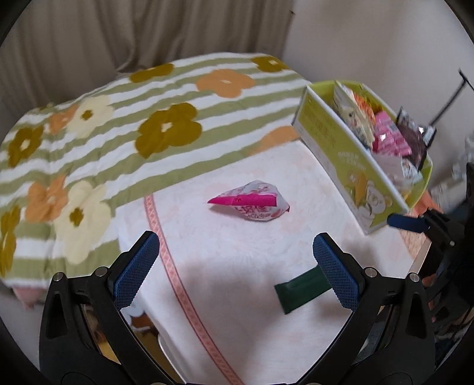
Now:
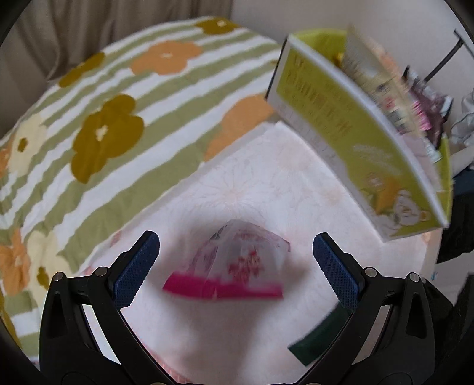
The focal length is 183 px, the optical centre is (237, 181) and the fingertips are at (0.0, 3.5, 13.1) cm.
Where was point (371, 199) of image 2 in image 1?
[352, 193]
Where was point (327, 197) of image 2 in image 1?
[321, 188]
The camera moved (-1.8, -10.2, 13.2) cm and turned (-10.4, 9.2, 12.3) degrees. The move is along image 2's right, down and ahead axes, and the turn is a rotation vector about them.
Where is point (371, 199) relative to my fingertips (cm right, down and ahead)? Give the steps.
Same point in image 1: (352, 193)
Lens distortion: too large to triangulate
Depth: about 20.0 cm
Right of the camera: about 18.5 cm
Down from the camera: about 2.4 cm
From the fingertips = (right, down, depth) - fingertips = (18.5, 2.4, 20.0) - (0.0, 3.5, 13.1) = (18.5, -1.1, 6.9) cm
Between the fingers? no
